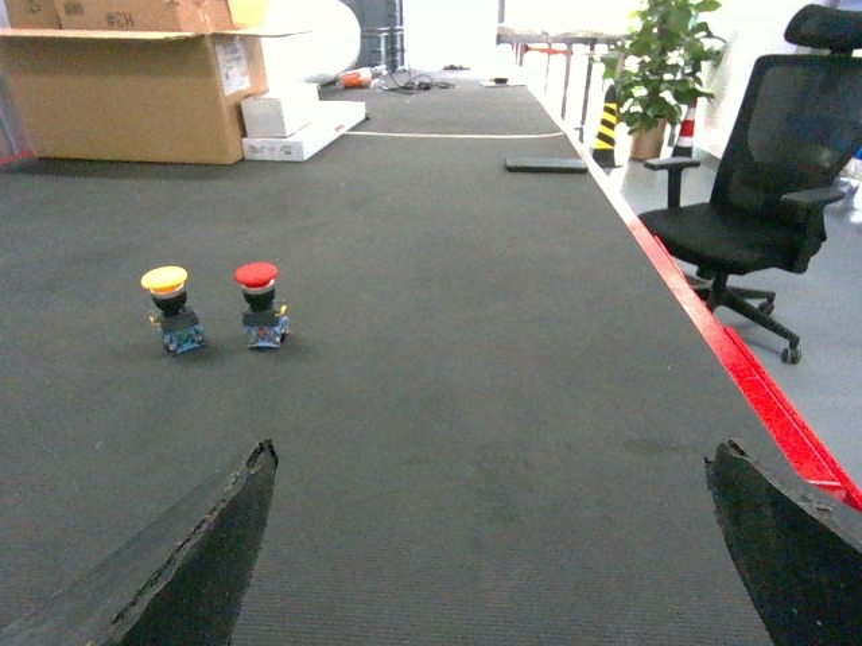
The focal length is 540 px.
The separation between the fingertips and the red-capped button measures 0.440 meters.
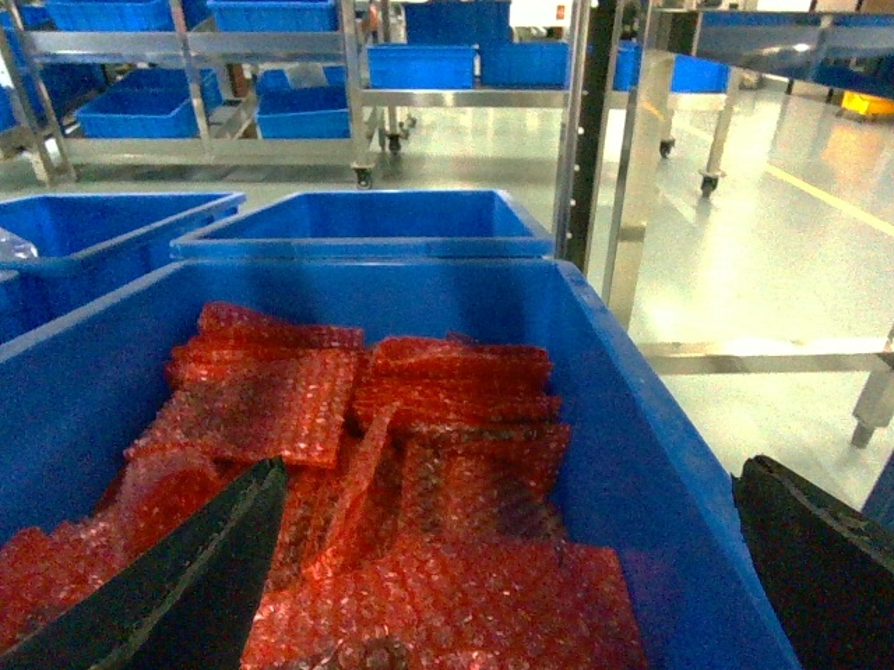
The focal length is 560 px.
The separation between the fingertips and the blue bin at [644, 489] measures 0.156 meters.
